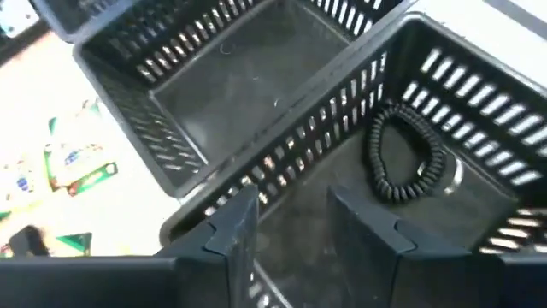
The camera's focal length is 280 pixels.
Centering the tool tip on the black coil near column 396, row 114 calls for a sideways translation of 0.116 m right.
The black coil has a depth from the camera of 0.284 m.
